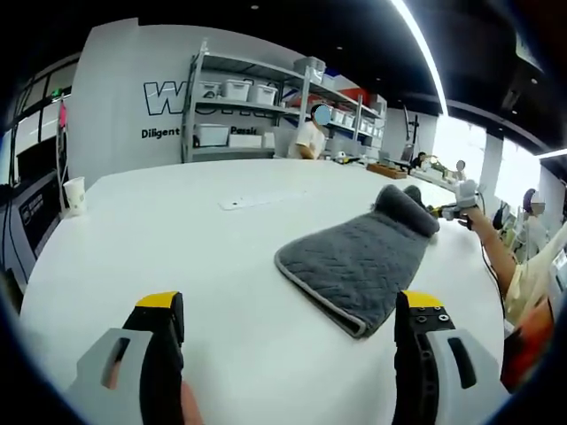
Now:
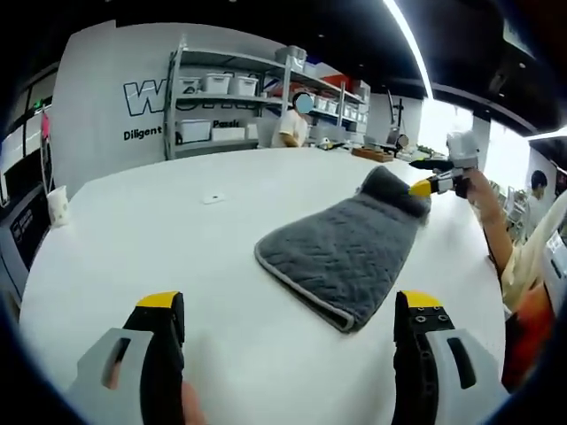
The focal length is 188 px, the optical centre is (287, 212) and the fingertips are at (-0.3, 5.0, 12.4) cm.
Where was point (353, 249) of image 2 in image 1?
[366, 262]
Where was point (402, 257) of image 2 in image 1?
[411, 272]
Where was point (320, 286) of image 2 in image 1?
[336, 294]
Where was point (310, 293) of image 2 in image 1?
[327, 300]
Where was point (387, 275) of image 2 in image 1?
[397, 288]
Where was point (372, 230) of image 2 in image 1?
[385, 246]
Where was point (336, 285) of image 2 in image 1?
[350, 295]
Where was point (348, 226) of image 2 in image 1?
[363, 240]
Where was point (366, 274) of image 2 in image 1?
[378, 286]
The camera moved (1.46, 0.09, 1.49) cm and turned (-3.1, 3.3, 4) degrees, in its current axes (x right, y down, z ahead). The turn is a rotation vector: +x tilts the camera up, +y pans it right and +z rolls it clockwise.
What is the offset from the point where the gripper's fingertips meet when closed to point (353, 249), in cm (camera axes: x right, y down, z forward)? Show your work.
In image 1: (366, 262)
Lens distortion: small
Without the rotation = (366, 262) rotated by (3.1, -3.3, -4) degrees = (356, 245)
Disparity in y = 245 - 249 = -4 px, too small to triangulate
Depth ~ 23.3 cm
Right of the camera ~ 8.7 cm
Down from the camera ~ 4.9 cm
Offset = (right, down, depth) - fingertips = (8.7, 4.9, 23.3) - (-0.3, 5.0, 12.4) = (9.0, -0.1, 10.9) cm
Would closing now pinch that exact spot? no
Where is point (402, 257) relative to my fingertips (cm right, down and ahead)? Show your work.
In image 1: (411, 272)
Lens distortion: too large to triangulate
Depth ~ 22.6 cm
Right of the camera ~ 16.5 cm
Down from the camera ~ 6.4 cm
Offset = (right, down, depth) - fingertips = (16.5, 6.4, 22.6) - (-0.3, 5.0, 12.4) = (16.8, 1.4, 10.2) cm
Would closing now pinch that exact spot? no
